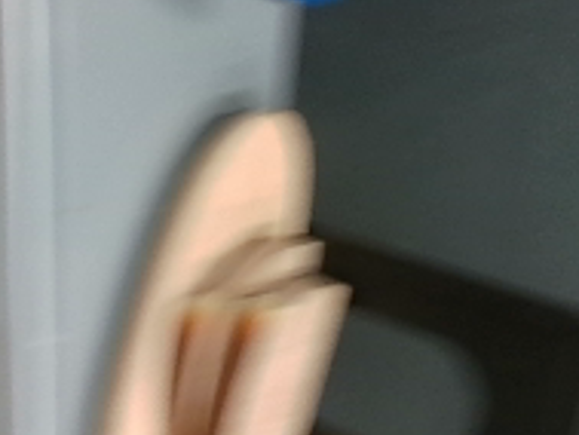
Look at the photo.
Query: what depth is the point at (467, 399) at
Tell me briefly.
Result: Roughly 60.3 cm from the viewpoint.
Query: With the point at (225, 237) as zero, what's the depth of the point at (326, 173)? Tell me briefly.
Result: Just about 24.8 cm.
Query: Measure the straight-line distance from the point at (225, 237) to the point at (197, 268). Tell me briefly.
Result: About 2.1 cm.
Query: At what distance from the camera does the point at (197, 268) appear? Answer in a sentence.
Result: It's roughly 33.9 cm from the lens.
